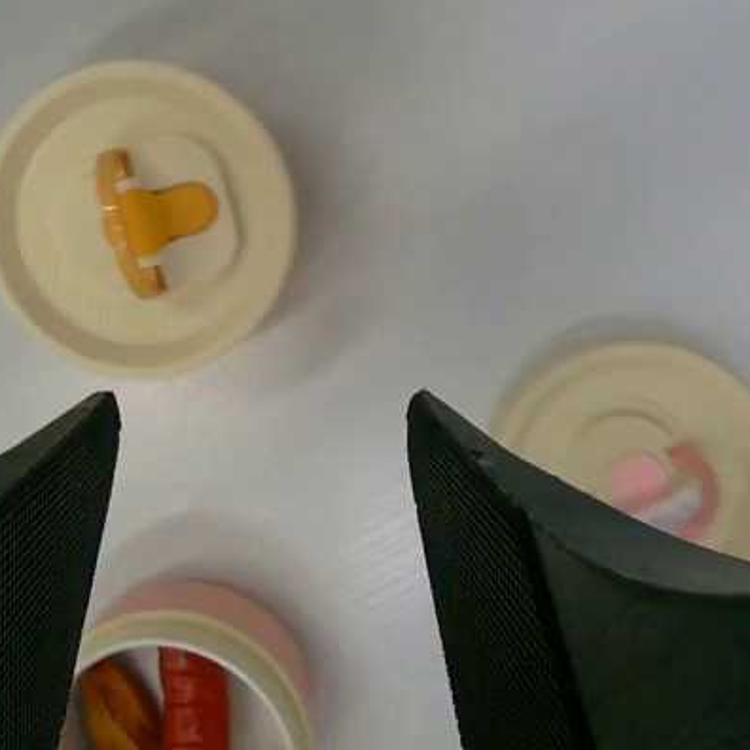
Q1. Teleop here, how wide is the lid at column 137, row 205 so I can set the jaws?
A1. The breadth of the lid at column 137, row 205 is about 11.4 cm.

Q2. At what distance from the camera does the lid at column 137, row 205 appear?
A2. In this image, the depth of the lid at column 137, row 205 is roughly 26.5 cm.

